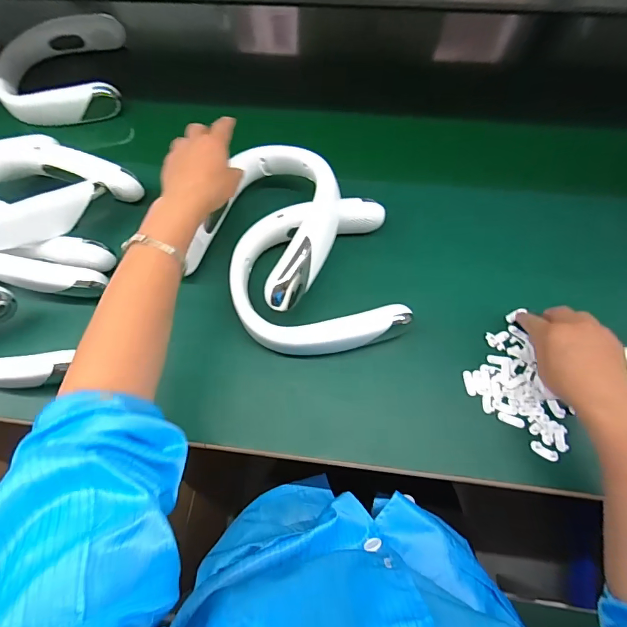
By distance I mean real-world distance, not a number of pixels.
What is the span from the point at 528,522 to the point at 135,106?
1295mm

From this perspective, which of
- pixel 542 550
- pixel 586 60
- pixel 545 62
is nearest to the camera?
pixel 542 550

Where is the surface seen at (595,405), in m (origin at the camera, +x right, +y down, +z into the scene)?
(0.259, 0.086, 0.388)

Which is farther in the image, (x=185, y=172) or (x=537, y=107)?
(x=537, y=107)

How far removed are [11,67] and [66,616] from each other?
0.86 metres

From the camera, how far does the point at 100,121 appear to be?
68.0 centimetres

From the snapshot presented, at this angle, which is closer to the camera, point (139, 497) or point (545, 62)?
point (139, 497)

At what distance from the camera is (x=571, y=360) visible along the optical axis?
40.7cm

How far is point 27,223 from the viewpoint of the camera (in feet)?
1.62

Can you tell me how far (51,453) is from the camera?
0.842 feet

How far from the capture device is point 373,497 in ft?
1.98

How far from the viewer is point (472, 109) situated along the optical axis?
203.1cm

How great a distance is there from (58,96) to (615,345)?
0.82 metres

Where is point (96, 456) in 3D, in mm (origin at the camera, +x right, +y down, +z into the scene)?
(-143, 94, 260)

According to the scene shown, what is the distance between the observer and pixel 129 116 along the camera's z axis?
0.70 meters

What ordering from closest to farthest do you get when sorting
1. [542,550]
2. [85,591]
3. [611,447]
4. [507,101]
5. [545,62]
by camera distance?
[85,591] < [611,447] < [542,550] < [545,62] < [507,101]

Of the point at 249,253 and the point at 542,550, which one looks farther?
the point at 542,550

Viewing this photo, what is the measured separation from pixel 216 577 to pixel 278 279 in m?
0.32

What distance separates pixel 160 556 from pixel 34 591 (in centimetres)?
8.1

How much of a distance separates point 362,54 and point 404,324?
2.51 m

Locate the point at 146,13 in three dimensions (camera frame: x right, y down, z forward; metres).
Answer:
(-0.641, -1.143, 1.595)

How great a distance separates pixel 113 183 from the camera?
0.55 meters

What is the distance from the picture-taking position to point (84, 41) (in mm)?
718
